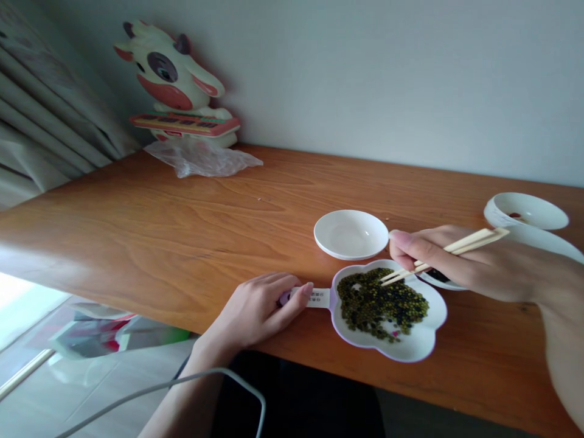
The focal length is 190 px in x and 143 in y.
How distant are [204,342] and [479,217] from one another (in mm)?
538

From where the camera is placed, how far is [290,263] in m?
0.32

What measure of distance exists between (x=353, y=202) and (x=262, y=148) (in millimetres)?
405

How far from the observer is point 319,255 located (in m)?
0.32

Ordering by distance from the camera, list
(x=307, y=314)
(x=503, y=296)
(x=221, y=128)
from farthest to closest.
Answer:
(x=221, y=128) → (x=307, y=314) → (x=503, y=296)

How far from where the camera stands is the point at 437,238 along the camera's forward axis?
0.467ft

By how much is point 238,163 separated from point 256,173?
2.24 inches

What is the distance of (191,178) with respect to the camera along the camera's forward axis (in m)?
0.53

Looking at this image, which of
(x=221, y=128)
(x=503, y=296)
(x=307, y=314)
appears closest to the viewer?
(x=503, y=296)

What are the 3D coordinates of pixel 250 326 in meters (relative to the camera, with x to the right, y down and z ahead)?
(-0.044, 0.156, 0.215)

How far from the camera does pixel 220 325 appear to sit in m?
0.23

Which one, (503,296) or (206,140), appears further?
(206,140)

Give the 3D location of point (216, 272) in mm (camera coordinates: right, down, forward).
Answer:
(-117, 114, 324)

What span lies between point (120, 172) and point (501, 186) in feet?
3.27

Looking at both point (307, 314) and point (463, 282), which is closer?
point (463, 282)

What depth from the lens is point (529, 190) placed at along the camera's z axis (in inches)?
14.83

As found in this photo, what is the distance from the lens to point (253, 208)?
426 millimetres

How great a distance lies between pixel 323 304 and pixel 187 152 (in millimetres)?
572

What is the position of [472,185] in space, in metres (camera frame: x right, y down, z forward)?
(0.451, -0.112, 0.408)

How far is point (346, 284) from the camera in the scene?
0.893 ft

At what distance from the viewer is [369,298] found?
0.25 metres

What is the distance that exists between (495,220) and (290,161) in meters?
0.50
